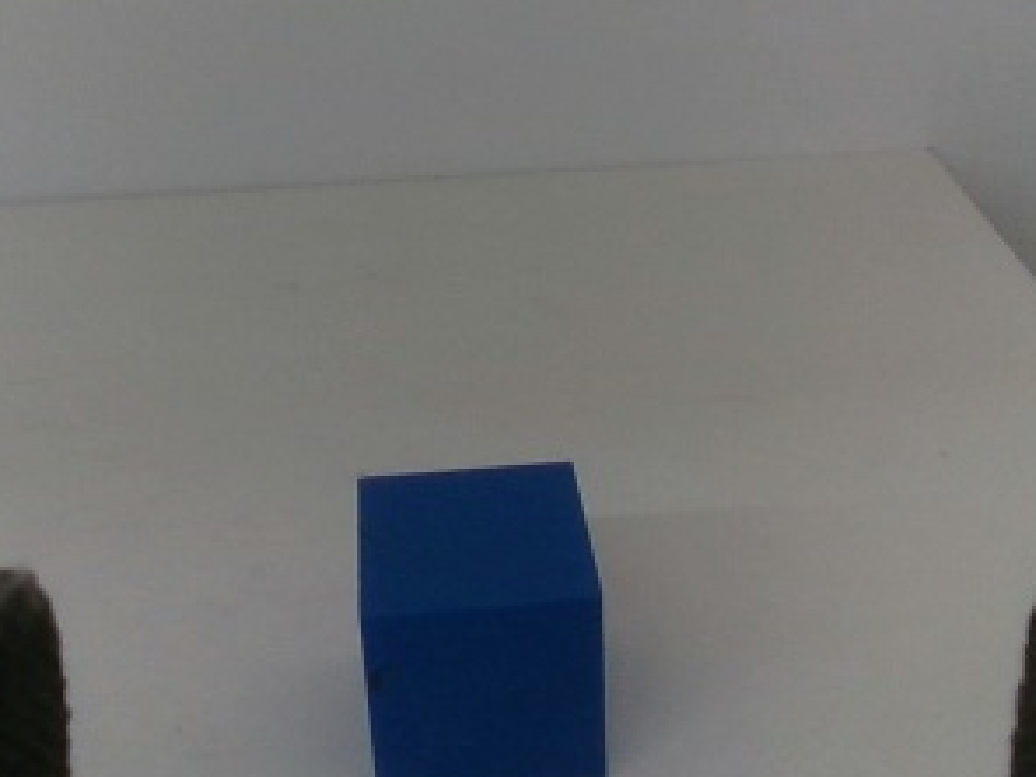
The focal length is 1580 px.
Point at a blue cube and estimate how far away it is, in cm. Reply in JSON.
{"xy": [481, 586], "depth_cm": 31.9}
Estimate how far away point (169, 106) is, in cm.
65.0
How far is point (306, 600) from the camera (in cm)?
40.2
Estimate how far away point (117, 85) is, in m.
0.65
